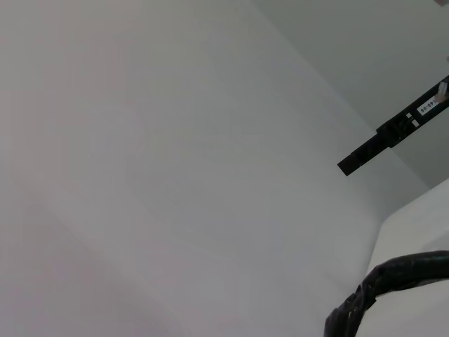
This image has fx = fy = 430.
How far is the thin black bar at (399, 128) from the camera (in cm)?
71.7
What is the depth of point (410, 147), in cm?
98.1
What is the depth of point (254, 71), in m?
0.82
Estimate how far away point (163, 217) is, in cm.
48.6
